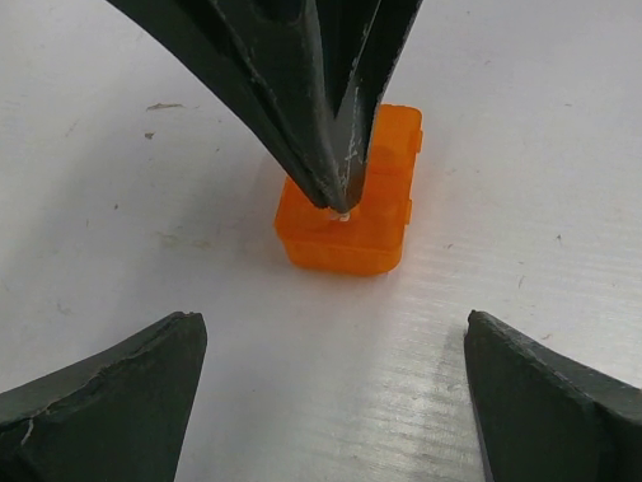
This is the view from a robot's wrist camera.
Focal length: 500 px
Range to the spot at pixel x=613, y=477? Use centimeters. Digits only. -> 6.6
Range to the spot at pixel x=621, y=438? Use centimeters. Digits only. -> 6.4
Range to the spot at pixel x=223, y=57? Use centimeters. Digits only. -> 9.2
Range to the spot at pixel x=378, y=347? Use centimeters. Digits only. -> 15.2
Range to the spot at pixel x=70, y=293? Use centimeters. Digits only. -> 17.5
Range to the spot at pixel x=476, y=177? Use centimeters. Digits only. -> 18.0
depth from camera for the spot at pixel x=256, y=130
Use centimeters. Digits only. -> 11.5
